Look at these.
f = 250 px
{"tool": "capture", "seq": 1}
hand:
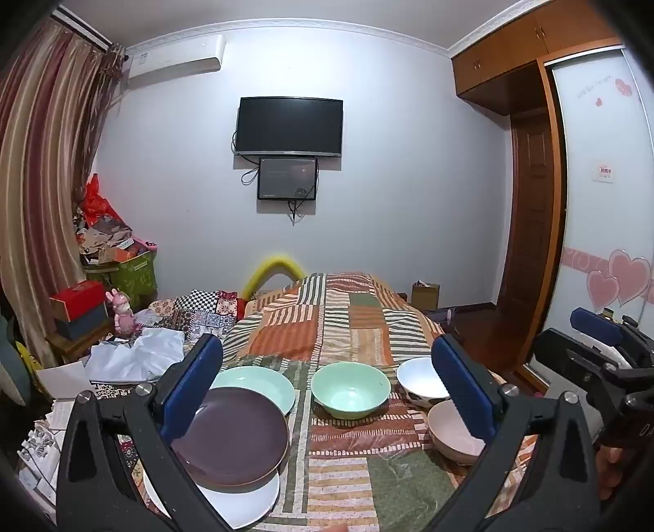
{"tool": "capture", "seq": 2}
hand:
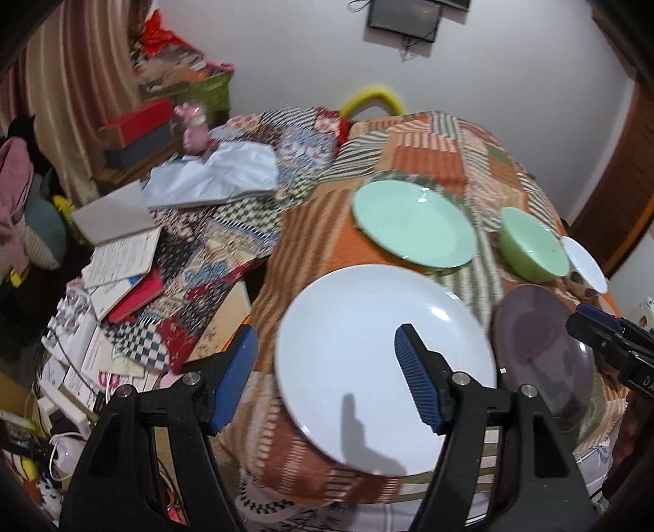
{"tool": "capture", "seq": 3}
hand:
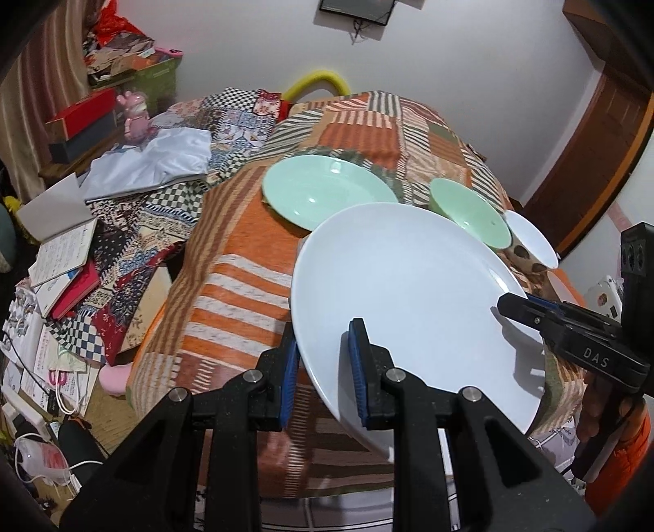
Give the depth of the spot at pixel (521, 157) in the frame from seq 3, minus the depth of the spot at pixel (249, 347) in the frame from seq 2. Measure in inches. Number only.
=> 58.0
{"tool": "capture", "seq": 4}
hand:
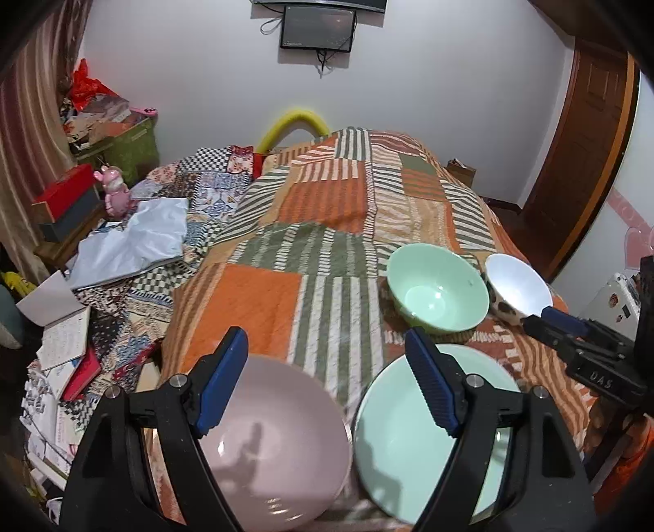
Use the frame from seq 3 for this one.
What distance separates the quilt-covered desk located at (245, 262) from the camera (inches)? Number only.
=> 8.7
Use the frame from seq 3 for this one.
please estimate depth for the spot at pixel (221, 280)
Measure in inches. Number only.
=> 7.9
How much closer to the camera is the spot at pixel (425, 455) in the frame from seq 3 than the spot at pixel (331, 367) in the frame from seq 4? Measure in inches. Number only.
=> 8.1
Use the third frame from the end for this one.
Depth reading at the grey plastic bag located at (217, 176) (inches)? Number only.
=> 23.3
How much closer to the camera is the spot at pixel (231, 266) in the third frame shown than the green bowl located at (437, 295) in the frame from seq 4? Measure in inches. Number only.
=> 4.7
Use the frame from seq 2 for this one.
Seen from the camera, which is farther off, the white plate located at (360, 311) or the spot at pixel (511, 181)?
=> spot at pixel (511, 181)
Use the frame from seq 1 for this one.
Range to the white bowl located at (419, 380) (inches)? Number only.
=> 18.7
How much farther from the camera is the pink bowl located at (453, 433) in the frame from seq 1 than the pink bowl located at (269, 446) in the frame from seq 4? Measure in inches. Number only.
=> 5.0
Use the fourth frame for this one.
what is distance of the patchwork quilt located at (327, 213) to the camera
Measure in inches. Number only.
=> 17.9
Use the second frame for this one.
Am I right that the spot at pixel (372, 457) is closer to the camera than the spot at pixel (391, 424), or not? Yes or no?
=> Yes
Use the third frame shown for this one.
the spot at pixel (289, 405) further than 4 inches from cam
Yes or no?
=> No
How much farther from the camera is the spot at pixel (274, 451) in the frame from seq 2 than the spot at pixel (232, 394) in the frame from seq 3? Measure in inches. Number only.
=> 3.0
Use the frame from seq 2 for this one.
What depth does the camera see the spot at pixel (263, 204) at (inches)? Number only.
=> 23.0
